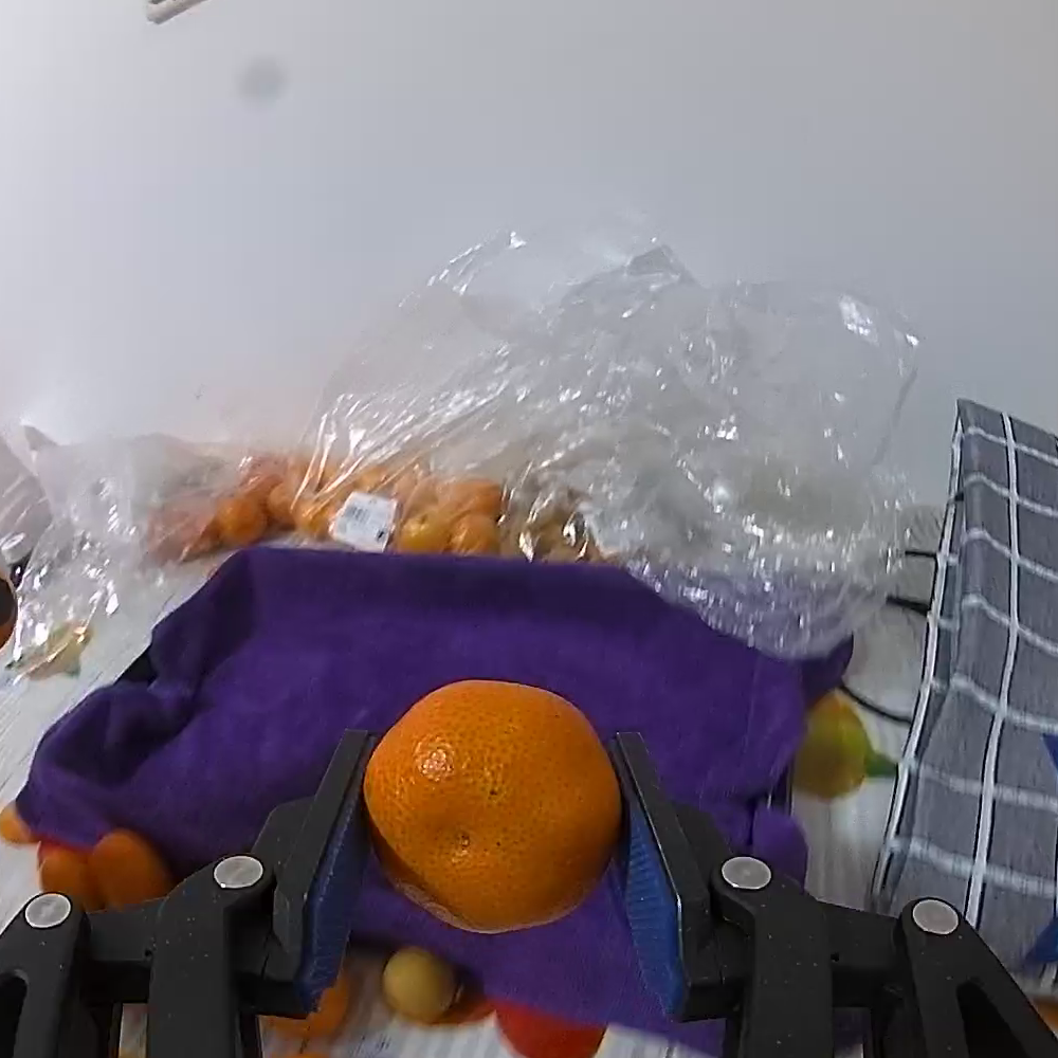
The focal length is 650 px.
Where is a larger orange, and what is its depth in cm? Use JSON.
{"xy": [493, 796], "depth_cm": 9.2}
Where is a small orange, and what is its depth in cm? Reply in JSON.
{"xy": [129, 872], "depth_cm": 21.5}
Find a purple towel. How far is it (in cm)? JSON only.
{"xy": [294, 648], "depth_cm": 37.0}
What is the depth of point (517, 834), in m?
0.09
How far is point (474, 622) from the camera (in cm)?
36.3
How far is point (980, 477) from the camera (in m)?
0.28
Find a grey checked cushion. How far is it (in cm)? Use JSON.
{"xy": [1035, 619], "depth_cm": 23.4}
